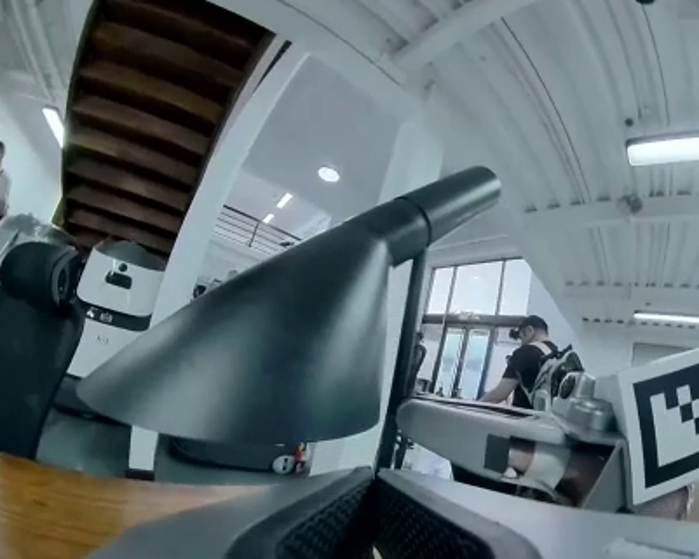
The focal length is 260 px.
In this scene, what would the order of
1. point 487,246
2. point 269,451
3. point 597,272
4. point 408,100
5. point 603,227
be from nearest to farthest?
point 269,451 < point 408,100 < point 603,227 < point 597,272 < point 487,246

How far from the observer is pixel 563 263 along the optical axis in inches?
116.20

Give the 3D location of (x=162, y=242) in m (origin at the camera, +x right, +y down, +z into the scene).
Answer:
(-1.794, -0.425, 2.350)

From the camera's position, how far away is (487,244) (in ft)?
22.557

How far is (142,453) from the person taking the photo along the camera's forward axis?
2.544 feet

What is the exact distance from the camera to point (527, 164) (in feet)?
6.318

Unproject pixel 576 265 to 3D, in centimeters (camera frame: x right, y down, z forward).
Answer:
(298.5, -34.3, 286.1)

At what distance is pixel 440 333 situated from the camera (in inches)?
281.22

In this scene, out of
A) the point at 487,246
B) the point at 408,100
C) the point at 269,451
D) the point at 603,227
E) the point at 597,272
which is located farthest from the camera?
the point at 487,246

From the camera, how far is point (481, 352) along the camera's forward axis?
19.509 feet

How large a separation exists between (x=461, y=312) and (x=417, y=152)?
6.332 metres

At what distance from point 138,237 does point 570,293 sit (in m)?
5.577

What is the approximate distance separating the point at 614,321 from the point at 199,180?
22.862ft

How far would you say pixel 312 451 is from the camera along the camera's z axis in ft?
4.196

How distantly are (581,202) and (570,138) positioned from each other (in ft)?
2.579

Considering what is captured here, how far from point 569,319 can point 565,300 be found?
81.5 cm

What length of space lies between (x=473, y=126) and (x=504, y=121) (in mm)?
231

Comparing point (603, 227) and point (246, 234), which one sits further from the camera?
point (246, 234)

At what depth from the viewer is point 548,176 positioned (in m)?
1.935

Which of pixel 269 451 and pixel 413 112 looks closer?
pixel 269 451

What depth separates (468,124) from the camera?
5.838ft

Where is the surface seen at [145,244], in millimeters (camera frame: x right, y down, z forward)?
(-1950, -420, 2278)
